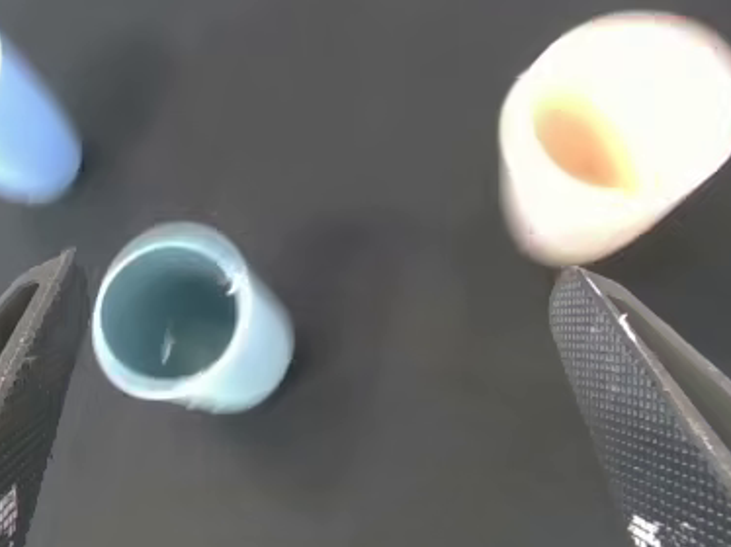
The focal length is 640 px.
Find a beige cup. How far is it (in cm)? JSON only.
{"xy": [628, 102], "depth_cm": 26.9}
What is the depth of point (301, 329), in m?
0.362
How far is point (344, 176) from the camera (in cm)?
37.7
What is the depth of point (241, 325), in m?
0.267
